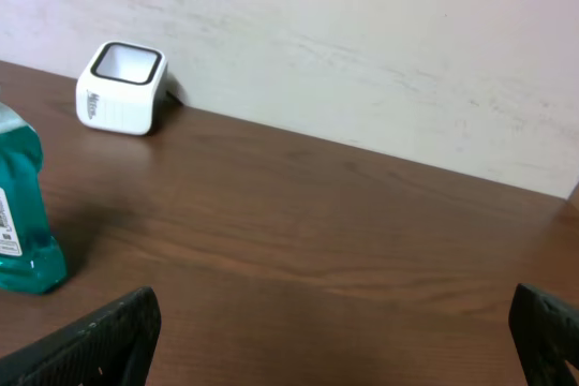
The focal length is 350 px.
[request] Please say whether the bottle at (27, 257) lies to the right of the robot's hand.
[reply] No.
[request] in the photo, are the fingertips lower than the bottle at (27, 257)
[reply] Yes.
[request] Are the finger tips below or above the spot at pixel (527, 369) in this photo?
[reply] The finger tips appear above the spot at pixel (527, 369) in the photo.
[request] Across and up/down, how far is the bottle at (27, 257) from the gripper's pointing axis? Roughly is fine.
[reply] Shift 20 centimeters to the left and 6 centimeters down.
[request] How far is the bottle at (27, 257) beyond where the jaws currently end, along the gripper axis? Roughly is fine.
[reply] About 11 centimeters, forward only.
